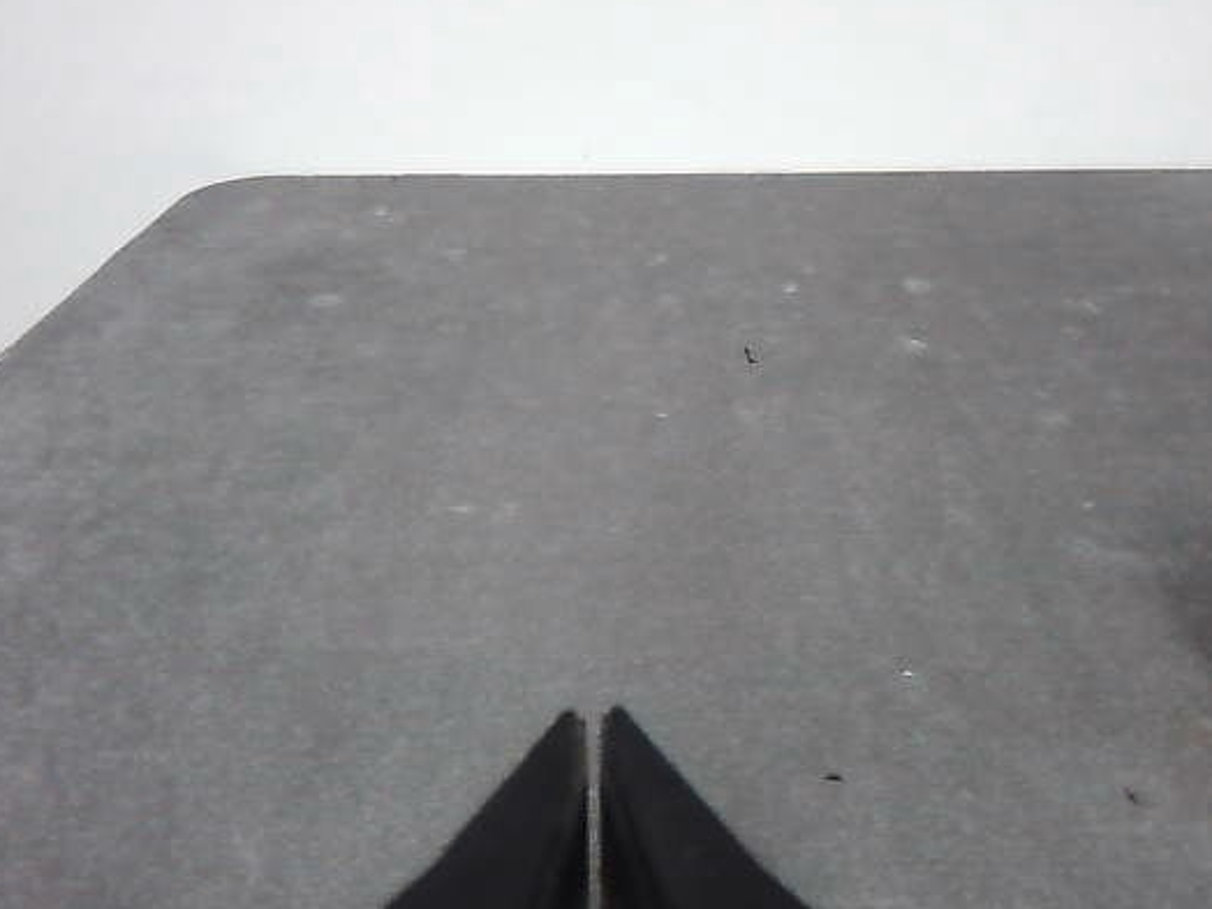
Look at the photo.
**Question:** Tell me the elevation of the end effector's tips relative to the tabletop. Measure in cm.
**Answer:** 11.5 cm

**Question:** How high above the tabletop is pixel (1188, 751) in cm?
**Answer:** 0.0 cm

